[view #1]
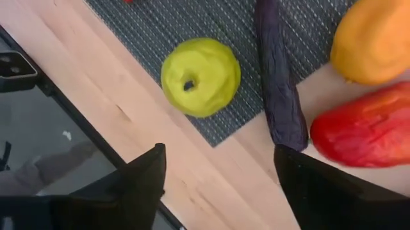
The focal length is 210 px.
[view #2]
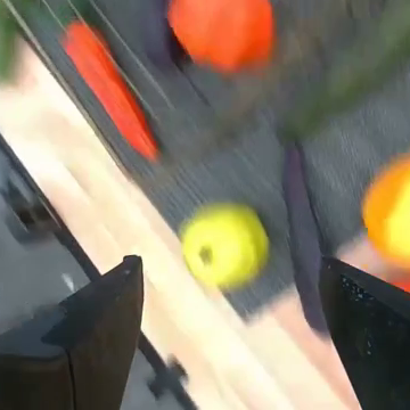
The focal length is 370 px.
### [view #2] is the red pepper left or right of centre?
Left

